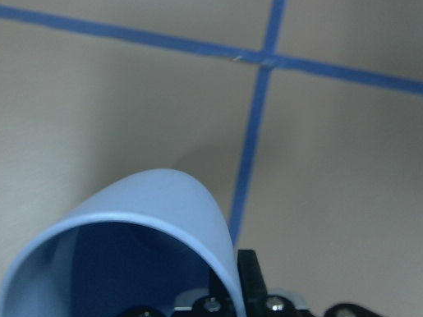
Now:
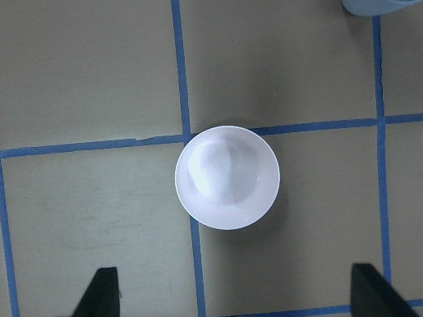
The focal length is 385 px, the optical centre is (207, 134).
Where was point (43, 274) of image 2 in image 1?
out of view
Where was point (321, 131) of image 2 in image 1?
out of view
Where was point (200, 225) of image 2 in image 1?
out of view
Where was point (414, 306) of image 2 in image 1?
out of view
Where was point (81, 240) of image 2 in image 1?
out of view
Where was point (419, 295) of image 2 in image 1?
out of view
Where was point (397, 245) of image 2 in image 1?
out of view
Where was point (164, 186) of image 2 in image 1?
out of view
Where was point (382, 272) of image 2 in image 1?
out of view
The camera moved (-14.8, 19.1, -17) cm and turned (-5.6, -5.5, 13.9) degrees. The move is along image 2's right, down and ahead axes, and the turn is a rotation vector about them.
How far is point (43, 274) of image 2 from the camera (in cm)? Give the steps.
Match in image 1: out of view, so can't triangulate
Estimated depth ≈ 49.3 cm
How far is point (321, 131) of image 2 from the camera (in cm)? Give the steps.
Match in image 1: out of view, so can't triangulate
Estimated depth ≈ 47.1 cm
